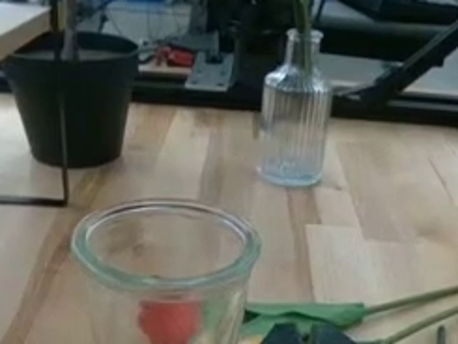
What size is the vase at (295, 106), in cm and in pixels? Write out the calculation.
Physical span: about 12.7 cm
Edge pixels: (287, 186), (304, 33)
Span in pixels = sqrt((304 - 287)^2 + (186 - 33)^2) = 154 px
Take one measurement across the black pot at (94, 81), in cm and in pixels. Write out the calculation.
Physical span: about 9.4 cm
Edge pixels: (15, 100), (129, 100)
Span in pixels = 129 - 15 = 114 px
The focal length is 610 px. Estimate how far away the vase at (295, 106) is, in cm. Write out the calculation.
Distance = focal length * physical span / span in pixels = 610 * 12.7 / 154 = 50.3 cm
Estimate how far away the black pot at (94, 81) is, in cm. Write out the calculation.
Distance = focal length * physical span / span in pixels = 610 * 9.4 / 114 = 50.3 cm
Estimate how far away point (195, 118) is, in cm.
65.1
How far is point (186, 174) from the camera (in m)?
0.53
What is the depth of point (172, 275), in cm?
16.8
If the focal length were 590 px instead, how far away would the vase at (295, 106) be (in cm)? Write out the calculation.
Distance = focal length * physical span / span in pixels = 590 * 12.7 / 154 = 48.7 cm
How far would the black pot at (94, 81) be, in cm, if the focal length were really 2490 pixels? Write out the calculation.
Distance = focal length * physical span / span in pixels = 2490 * 9.4 / 114 = 205.3 cm
